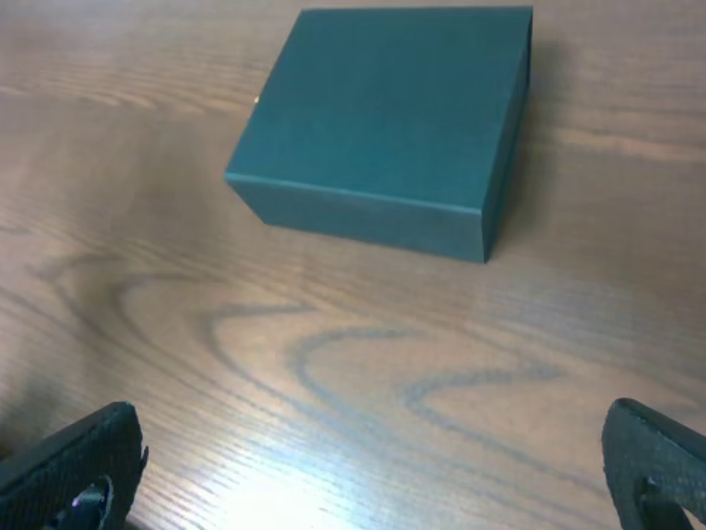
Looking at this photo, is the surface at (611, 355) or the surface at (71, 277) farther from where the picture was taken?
The surface at (71, 277)
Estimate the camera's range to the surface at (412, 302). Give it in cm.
Approximately 37.5 centimeters
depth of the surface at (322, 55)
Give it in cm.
Approximately 39.2 centimeters
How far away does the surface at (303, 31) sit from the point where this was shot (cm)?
Approximately 41.1 centimeters
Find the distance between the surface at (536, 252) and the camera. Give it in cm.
Approximately 36.1 centimeters
